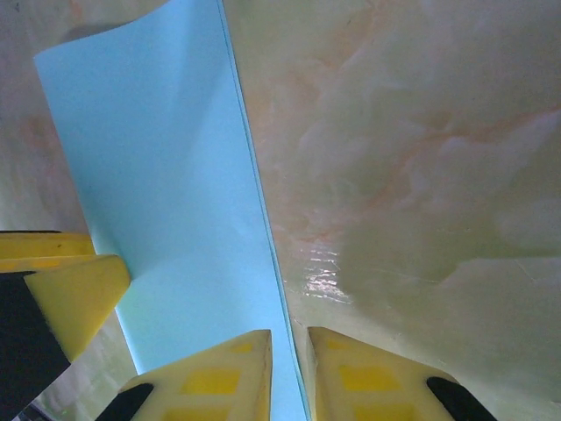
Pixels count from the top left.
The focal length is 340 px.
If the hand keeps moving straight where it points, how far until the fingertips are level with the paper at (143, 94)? 6.2 cm
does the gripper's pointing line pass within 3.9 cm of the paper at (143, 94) No
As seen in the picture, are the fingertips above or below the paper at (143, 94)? Below
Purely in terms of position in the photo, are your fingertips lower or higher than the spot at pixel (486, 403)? Higher
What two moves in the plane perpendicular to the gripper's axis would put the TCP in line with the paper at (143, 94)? Left 5.3 cm and up 5.9 cm
